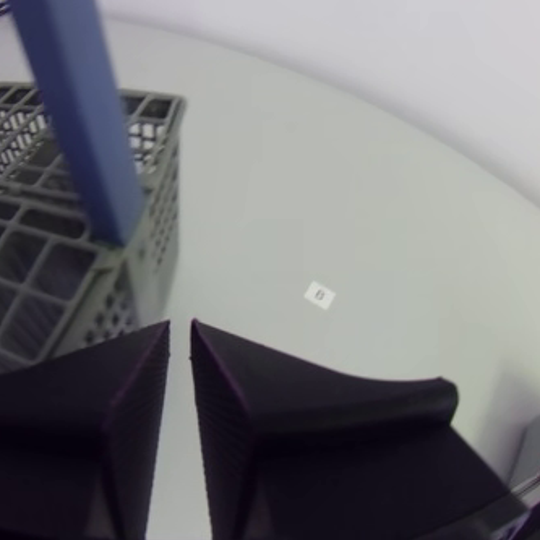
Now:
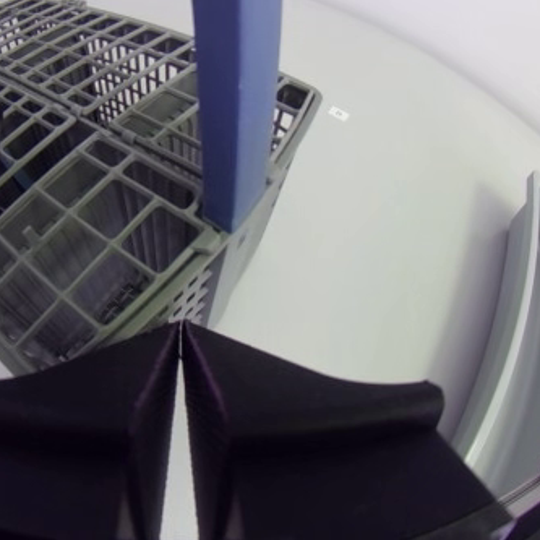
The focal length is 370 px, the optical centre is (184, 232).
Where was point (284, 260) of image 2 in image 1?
out of view
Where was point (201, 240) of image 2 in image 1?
moved
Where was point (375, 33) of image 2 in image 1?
[383, 120]
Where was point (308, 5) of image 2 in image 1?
[297, 84]
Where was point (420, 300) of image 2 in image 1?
out of view
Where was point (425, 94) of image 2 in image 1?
[446, 222]
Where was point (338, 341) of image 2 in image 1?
out of view
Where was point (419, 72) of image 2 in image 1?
[438, 180]
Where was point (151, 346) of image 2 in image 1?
on the gripper
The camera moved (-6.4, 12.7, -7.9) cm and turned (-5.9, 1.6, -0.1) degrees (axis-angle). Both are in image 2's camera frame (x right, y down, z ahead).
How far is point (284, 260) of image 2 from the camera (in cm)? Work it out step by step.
In image 1: out of view, so can't triangulate
Depth ≈ 23.2 cm
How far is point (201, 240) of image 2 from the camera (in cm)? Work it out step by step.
In image 1: it moved, so can't triangulate
Depth ≈ 10.2 cm
